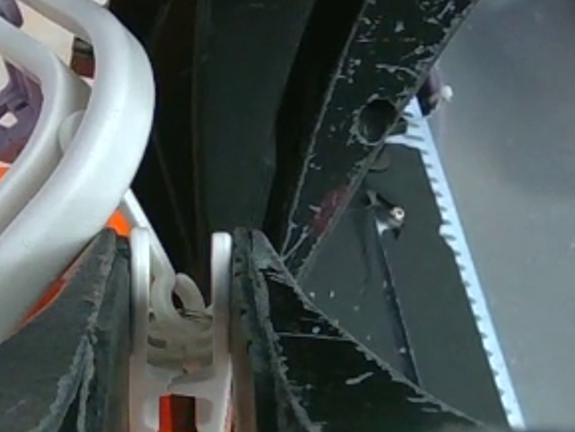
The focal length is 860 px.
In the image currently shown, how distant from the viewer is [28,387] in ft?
0.267

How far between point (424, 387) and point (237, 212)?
1.055ft

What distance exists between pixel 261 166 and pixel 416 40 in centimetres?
3.8

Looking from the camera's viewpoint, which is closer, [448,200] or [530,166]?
[448,200]

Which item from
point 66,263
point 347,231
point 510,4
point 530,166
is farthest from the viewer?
point 510,4

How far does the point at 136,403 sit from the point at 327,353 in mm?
61

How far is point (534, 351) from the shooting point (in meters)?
0.530

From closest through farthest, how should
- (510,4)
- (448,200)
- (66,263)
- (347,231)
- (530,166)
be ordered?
(66,263), (347,231), (448,200), (530,166), (510,4)

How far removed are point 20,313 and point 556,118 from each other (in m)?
0.602

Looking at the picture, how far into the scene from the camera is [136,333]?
0.465ft

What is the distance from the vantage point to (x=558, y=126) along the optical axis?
2.208 feet

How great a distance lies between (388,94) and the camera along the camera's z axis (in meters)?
0.169

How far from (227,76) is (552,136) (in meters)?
0.544

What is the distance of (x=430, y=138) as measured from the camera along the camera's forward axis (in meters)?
0.590

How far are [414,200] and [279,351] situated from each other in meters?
0.458

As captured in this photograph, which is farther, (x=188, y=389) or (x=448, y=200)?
(x=448, y=200)

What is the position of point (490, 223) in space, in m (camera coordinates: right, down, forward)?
(0.128, 0.004, 0.575)

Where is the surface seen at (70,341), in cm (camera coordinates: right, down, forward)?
(-2.4, 1.4, 9.5)

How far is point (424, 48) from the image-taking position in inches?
6.48

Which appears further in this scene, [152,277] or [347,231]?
[347,231]

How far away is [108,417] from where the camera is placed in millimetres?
113

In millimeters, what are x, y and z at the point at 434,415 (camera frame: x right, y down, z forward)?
(13, 18, 81)

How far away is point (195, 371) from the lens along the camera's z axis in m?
0.149
